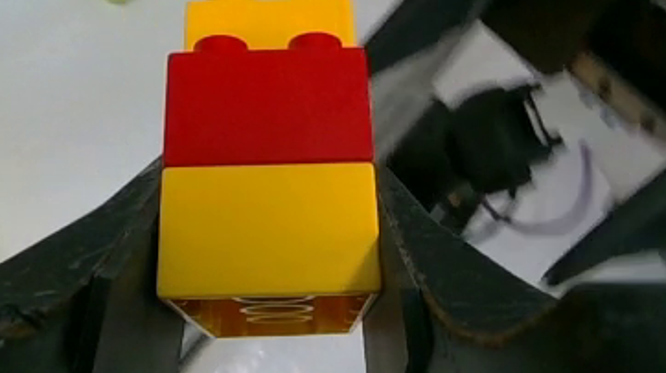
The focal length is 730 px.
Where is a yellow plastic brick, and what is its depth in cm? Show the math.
Pixel: (265, 22)
Opposite edges: (186, 20), (351, 15)
Size in the image = sqrt((351 - 186)^2 + (20 - 15)^2) = 165 px
Physical size: about 3.1 cm
Depth = focal length * physical size / size in the image = 730 * 3.1 / 165 = 13.7 cm
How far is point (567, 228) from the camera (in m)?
0.817
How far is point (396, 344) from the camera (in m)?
0.089
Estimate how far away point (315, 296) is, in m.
0.110
